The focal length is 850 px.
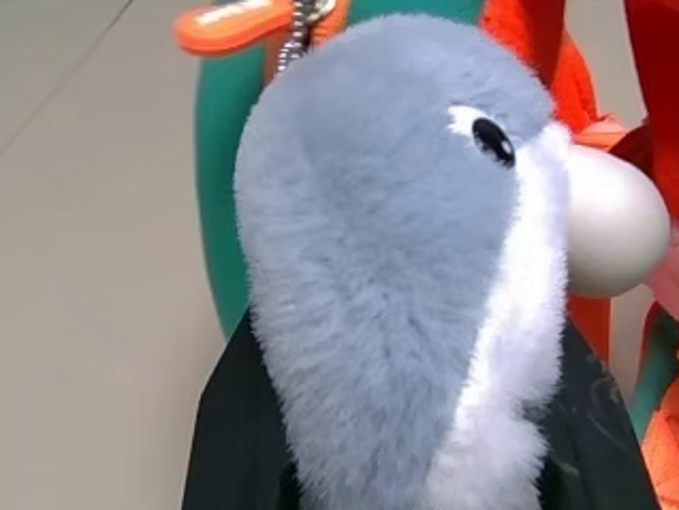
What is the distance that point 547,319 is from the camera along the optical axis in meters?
0.092

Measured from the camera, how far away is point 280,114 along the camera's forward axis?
99mm

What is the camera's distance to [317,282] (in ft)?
0.299

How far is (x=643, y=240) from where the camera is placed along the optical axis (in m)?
0.116

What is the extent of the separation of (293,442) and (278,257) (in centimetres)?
2.0

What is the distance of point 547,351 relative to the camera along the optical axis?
92 millimetres

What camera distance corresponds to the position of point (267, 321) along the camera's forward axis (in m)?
0.095

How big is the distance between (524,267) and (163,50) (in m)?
0.631

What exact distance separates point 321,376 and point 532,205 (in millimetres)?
30

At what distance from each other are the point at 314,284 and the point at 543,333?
0.025m

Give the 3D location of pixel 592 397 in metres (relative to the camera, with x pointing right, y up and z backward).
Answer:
(0.028, -0.016, -0.093)

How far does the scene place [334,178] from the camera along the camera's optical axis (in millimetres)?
92

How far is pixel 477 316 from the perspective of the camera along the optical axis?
0.291 feet

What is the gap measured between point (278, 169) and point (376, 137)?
0.012 meters

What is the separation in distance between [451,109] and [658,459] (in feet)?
0.597

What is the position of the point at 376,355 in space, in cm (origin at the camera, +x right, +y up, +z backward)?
(0.4, -1.0, -8.8)

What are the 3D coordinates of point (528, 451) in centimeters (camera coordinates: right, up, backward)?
(1.9, -2.0, -8.8)

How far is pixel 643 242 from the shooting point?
0.116m
